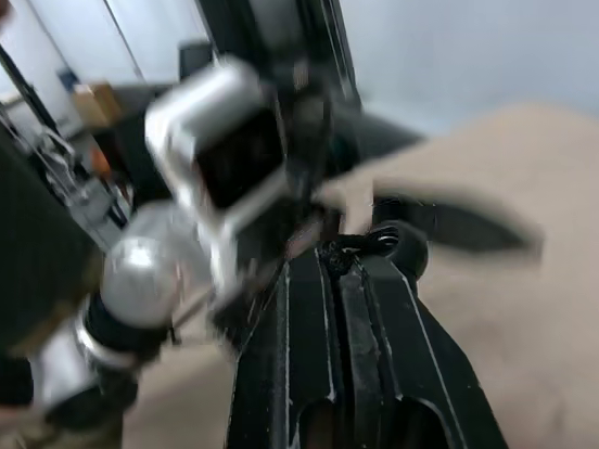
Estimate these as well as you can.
Query: How far from the camera would you say pixel [278, 120] is?
Result: Roughly 17.1 cm.
Query: Give an estimate of the distance between pixel [158, 310] and pixel [168, 284].
Result: Roughly 2.5 cm.
Query: Which is the far one, pixel [222, 124] or pixel [168, 284]?
Result: Pixel [168, 284].
